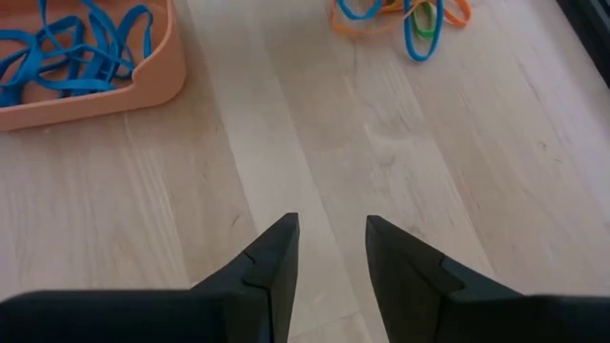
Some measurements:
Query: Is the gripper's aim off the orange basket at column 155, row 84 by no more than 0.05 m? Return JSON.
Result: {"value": false}
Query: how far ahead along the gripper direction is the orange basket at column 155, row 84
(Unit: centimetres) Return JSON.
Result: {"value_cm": 9.4}
